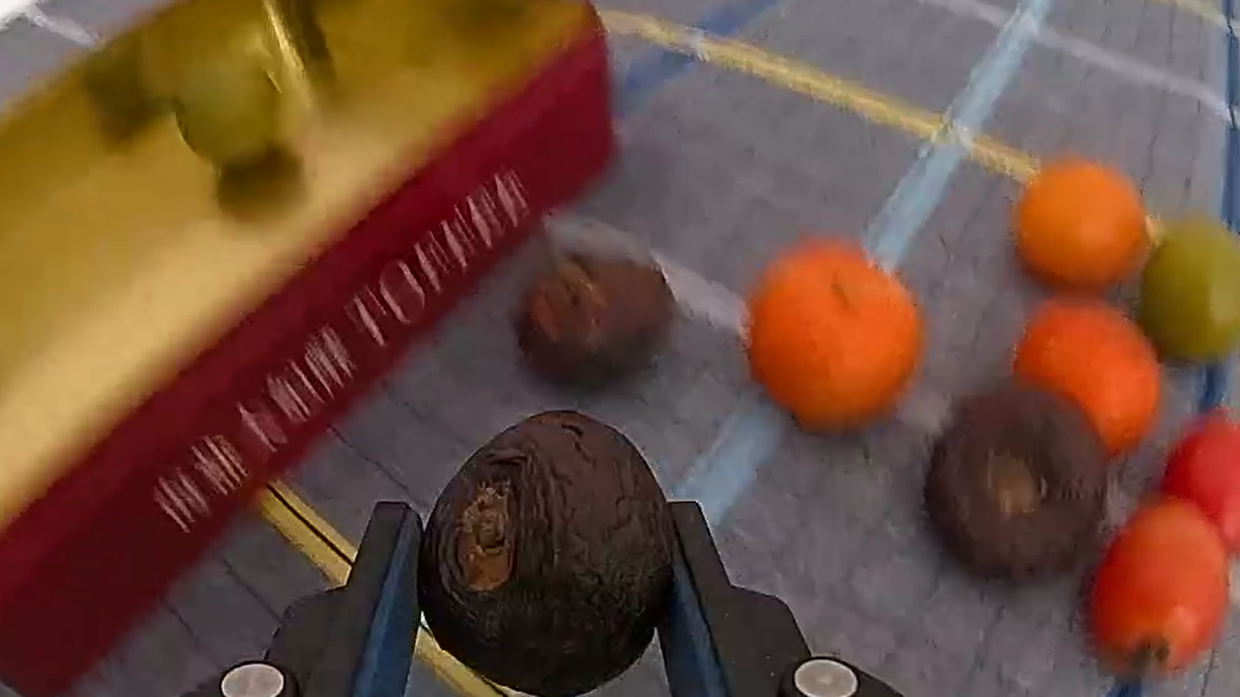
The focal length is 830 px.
1. Suppose a cable pulls the green fruit at x=1199, y=291 and the dark brown wrinkled fruit at x=548, y=552 toward the lens at the same speed. Does the dark brown wrinkled fruit at x=548, y=552 arrive first?
yes
2. Seen from the camera, in which direction would pushing the green fruit at x=1199, y=291 sideways first bring it nearer to the dark brown wrinkled fruit at x=548, y=552: right or left?
left
3. If a cursor that belongs on the green fruit at x=1199, y=291 sat on the dark brown wrinkled fruit at x=548, y=552 instead, which way would it be off, right or left?
left
4. When a scanner sweeps this picture from top to bottom, does it reach the dark brown wrinkled fruit at x=548, y=552 later than the green fruit at x=1199, y=291?
yes
